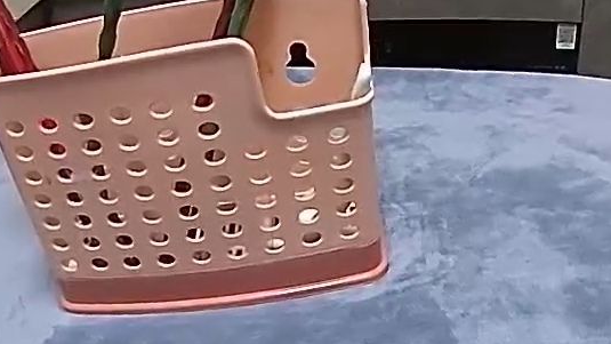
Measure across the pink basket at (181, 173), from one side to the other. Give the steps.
True size ≈ 15.8 cm
Opposite edges: (164, 4), (207, 307)
Size in the image = sqrt((207 - 164)^2 + (307 - 4)^2) = 306 px
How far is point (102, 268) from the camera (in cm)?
35.3
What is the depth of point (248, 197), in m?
0.330
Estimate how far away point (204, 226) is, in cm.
33.8
